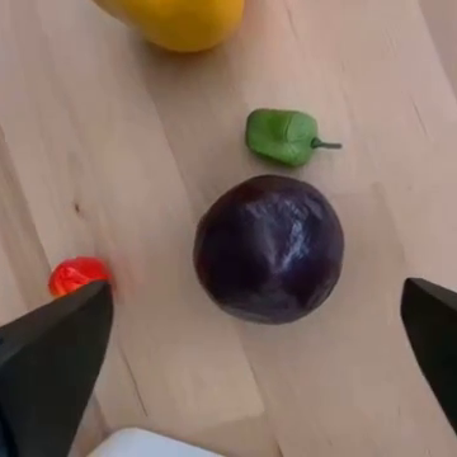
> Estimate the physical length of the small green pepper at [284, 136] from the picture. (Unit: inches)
1.6 in
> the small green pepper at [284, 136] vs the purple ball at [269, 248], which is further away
The small green pepper
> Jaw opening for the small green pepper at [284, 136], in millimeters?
25 mm
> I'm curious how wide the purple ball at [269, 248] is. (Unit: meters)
0.062 m
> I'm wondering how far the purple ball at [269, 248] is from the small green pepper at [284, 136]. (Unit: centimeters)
5.9 cm
